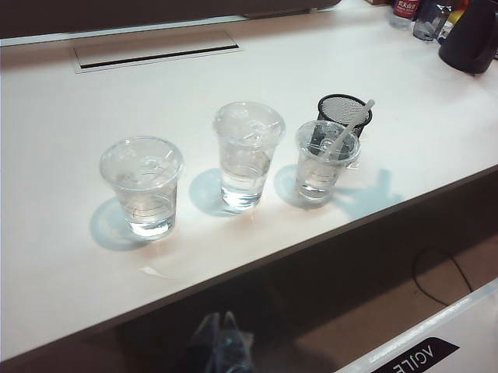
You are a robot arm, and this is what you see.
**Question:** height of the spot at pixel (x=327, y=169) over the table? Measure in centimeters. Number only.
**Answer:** 7.8

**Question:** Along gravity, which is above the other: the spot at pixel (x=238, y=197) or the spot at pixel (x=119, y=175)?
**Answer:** spot at pixel (x=119, y=175)

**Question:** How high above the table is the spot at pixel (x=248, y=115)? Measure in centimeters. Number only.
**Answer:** 14.4

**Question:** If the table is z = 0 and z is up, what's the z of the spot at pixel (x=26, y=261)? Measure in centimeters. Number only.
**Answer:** 0.0

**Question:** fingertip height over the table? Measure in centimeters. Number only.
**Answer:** 33.8

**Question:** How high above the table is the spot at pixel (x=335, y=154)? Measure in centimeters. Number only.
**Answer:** 9.8

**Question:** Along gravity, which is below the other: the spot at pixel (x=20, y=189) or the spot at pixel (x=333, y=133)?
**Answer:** spot at pixel (x=20, y=189)

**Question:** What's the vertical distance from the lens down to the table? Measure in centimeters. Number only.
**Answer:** 43.4

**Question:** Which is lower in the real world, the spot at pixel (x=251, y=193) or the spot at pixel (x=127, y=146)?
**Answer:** spot at pixel (x=251, y=193)

